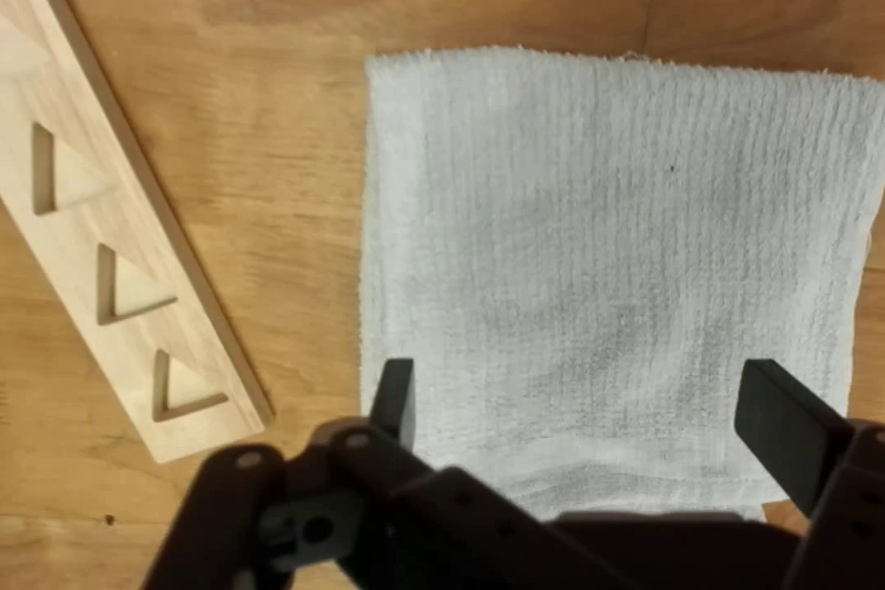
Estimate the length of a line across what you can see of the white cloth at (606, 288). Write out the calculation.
Real span: about 20.7 cm
Edges: (362, 269), (853, 308)
Span in the image = sqrt((853 - 362)^2 + (308 - 269)^2) = 493 px
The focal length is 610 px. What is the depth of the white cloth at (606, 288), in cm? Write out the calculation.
Distance from the camera = focal length * real span / span in the image = 610 * 20.7 / 493 = 25.6 cm
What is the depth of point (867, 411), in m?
0.286
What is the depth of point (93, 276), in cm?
24.5
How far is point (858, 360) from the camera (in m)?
0.277
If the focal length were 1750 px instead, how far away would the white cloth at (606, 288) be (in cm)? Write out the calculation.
Distance from the camera = focal length * real span / span in the image = 1750 * 20.7 / 493 = 73.5 cm
